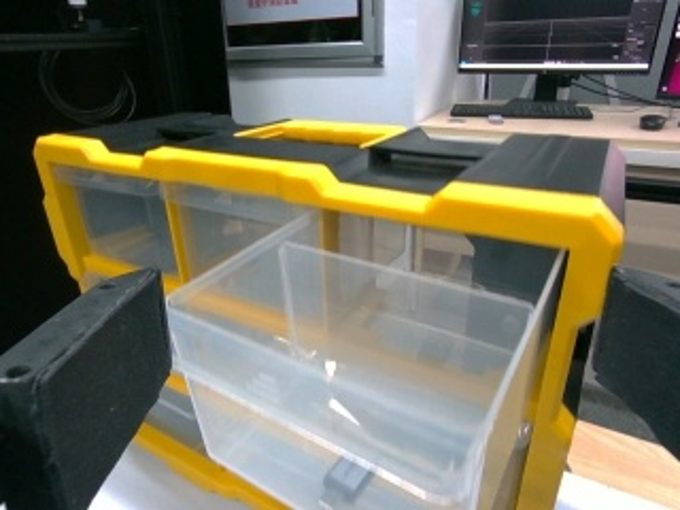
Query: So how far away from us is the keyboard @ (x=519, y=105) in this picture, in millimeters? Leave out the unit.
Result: 1580
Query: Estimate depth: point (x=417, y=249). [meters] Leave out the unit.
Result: 0.225
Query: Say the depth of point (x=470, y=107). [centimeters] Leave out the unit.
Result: 158.1
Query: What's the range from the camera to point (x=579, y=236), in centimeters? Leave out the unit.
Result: 17.3
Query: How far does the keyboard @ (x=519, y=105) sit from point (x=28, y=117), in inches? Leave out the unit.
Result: 59.1
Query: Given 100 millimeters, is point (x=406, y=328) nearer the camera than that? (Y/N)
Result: N
